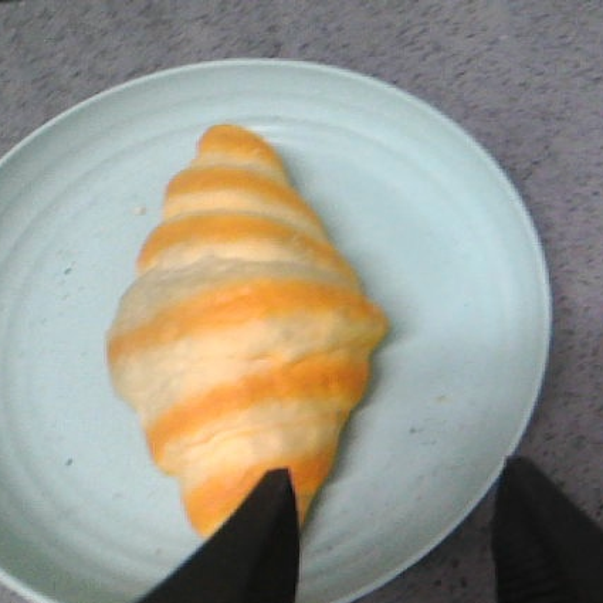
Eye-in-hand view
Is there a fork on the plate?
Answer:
No, there is no fork.
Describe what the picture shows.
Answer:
A croissant, which may be a toy, sits on a round pale teal plate on a speckled grey surface, with dark gripper fingers at the bottom edge.
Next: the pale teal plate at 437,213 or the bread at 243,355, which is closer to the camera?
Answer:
The nearer one is the bread.
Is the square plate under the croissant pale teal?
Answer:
It's pale teal, but round, not square.
